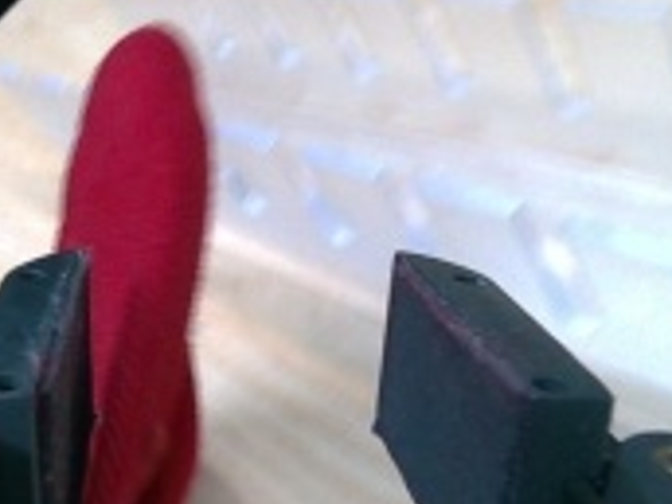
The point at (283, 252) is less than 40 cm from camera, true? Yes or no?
yes
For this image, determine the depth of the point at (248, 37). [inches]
13.4
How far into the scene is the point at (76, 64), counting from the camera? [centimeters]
46.0
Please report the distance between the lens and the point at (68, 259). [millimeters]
104
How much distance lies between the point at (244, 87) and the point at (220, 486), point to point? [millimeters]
179
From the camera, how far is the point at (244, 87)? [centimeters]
36.5
